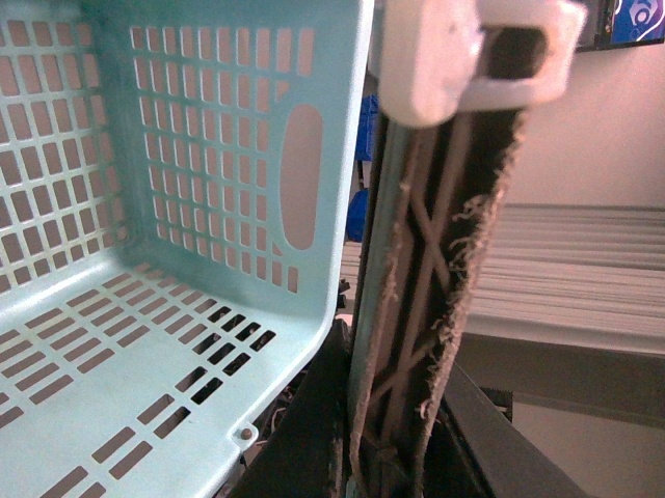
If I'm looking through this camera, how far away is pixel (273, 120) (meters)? 0.275
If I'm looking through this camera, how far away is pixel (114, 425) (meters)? 0.253
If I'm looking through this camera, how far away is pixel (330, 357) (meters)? 0.079
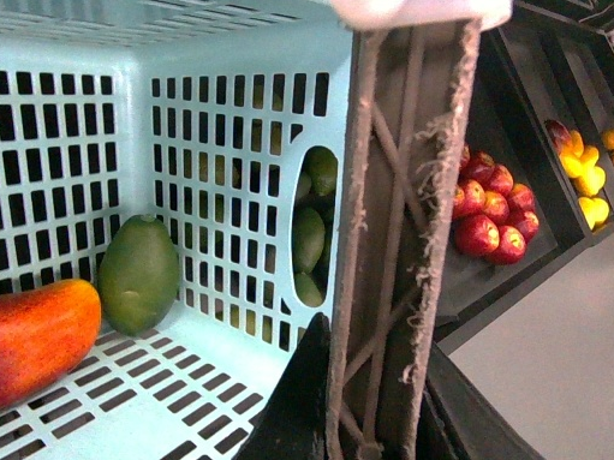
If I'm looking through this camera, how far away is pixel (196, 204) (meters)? 0.338
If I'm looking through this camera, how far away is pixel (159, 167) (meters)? 0.358
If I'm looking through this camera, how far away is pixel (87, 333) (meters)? 0.298
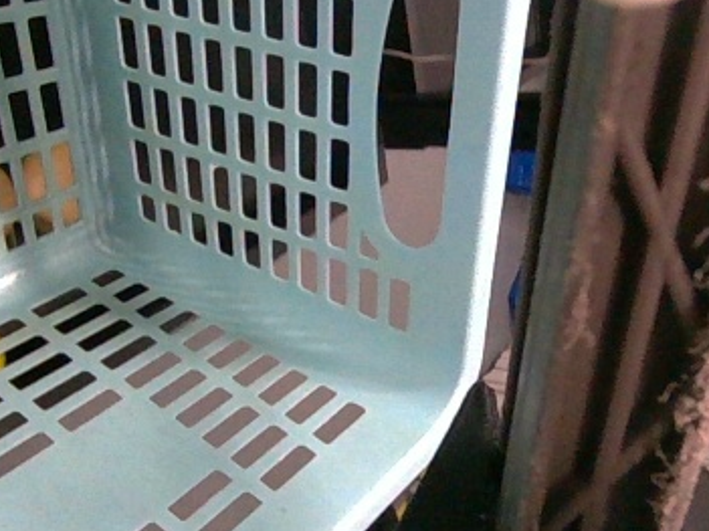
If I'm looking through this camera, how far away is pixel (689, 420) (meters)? 0.060
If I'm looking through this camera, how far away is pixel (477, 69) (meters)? 0.251
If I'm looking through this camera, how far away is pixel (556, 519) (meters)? 0.064
